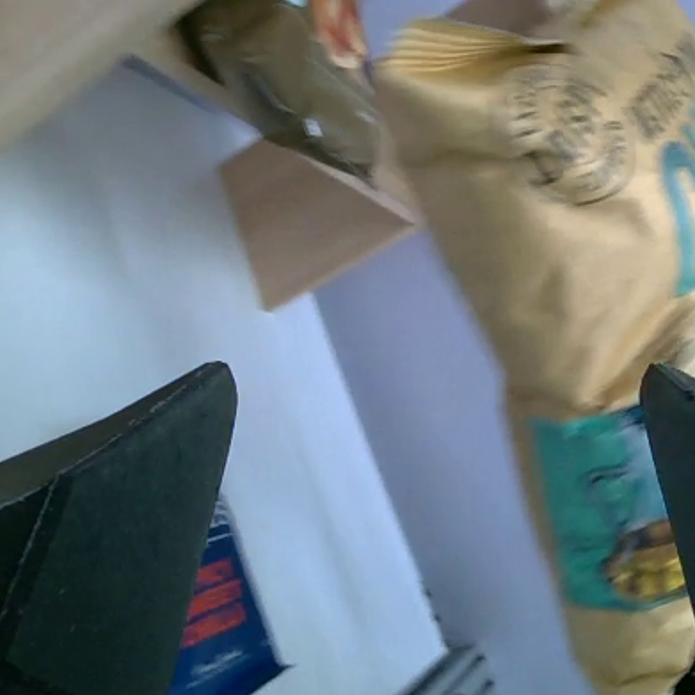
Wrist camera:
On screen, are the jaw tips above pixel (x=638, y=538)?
yes
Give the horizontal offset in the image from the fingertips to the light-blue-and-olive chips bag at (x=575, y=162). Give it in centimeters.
3.4 right
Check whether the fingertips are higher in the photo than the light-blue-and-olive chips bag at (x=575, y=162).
no
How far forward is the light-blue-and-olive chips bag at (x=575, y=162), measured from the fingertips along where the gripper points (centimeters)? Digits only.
6.5
